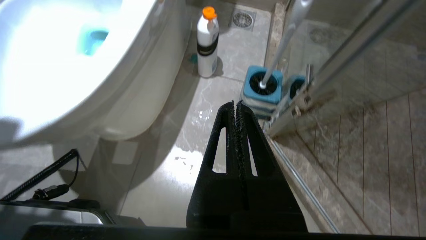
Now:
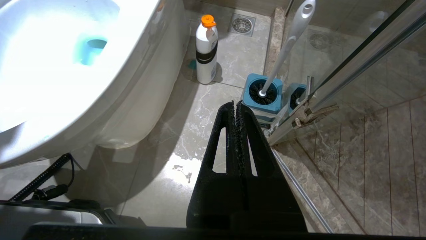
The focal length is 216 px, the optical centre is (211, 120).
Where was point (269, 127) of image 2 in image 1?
[269, 119]
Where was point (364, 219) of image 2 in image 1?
[364, 209]
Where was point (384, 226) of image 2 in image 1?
[383, 216]
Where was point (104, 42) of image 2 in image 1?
[106, 33]
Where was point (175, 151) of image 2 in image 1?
[177, 143]
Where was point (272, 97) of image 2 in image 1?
[272, 88]
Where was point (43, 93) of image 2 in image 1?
[47, 83]
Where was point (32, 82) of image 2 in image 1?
[36, 72]
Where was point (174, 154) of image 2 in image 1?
[175, 146]
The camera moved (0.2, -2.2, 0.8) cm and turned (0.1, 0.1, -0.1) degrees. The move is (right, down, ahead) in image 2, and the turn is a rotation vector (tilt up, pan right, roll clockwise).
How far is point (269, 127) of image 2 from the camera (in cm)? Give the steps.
In image 1: (269, 119)
Lens distortion: small
Corrected for the turn = (269, 119) rotated by (-0.1, -0.1, 0.1) degrees = (269, 119)
Shift in y = 119 - 127 = -8 px, too small to triangulate
Depth ≈ 63.2 cm
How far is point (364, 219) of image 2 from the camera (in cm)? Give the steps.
In image 1: (364, 209)
Lens distortion: small
Corrected for the turn = (364, 209) rotated by (-0.1, -0.1, 0.1) degrees = (363, 210)
Shift in y = 210 - 219 = -9 px, too small to triangulate
Depth ≈ 61.6 cm
